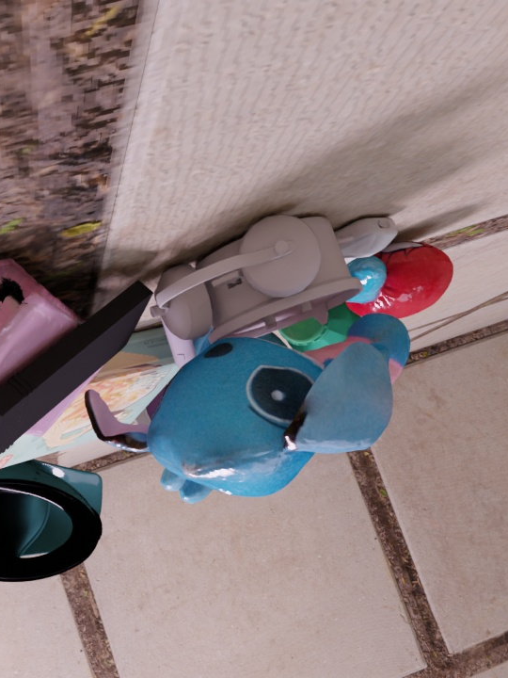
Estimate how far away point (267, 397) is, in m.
0.518
